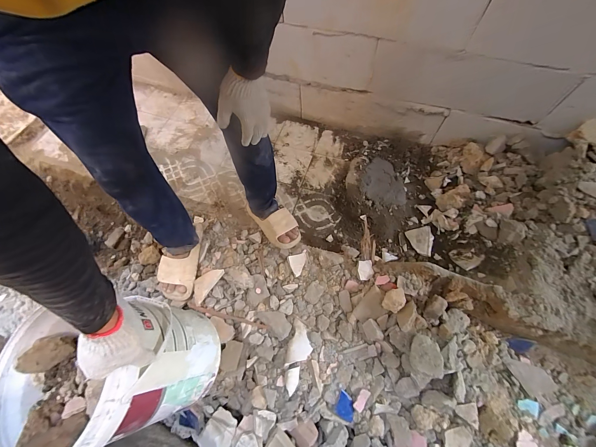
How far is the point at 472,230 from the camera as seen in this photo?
847 millimetres

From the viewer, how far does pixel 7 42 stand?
0.360 meters

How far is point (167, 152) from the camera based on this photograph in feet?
3.830

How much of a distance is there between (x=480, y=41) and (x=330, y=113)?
0.551m

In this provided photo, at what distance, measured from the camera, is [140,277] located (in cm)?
96.8

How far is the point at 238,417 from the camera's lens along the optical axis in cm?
73.4

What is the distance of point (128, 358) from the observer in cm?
42.7

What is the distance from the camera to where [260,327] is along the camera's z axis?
30.52 inches

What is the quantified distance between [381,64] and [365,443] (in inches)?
45.36

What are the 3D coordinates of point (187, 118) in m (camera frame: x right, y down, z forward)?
(-0.549, -0.522, 1.264)

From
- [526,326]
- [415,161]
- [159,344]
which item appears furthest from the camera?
[415,161]

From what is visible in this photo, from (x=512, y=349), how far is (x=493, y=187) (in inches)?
20.07

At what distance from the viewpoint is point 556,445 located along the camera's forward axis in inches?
27.58

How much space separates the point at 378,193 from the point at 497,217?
1.271ft

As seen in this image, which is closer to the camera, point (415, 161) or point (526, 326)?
point (526, 326)

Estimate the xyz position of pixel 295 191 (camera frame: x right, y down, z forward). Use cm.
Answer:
(-0.9, -13.1, 104.5)

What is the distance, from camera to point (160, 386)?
523 mm

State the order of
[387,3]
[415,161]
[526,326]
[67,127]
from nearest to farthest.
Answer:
[67,127] → [526,326] → [387,3] → [415,161]

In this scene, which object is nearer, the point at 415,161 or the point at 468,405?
the point at 468,405

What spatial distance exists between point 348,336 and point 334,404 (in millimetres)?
184

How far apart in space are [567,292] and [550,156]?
1.453ft

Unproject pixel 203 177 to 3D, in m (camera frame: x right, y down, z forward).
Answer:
(-0.406, -0.200, 1.094)

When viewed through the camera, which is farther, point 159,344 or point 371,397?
point 371,397
